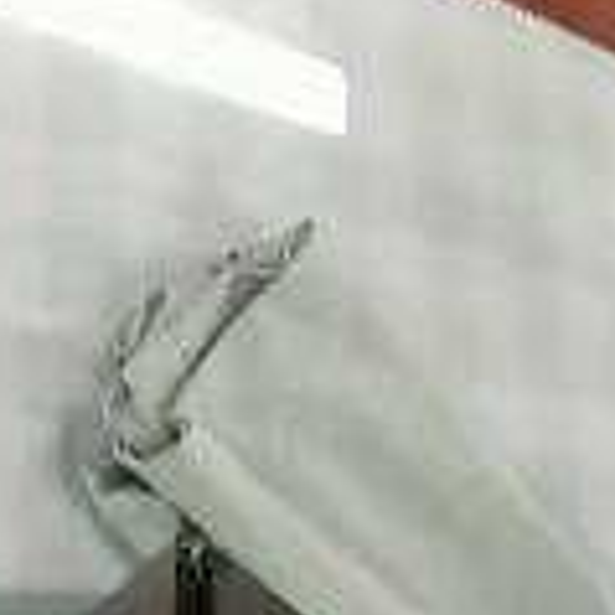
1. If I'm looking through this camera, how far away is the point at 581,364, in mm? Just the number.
735
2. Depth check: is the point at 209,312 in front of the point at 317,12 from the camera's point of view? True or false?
true
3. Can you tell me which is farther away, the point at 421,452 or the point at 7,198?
point at 421,452
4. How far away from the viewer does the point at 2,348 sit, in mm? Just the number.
473
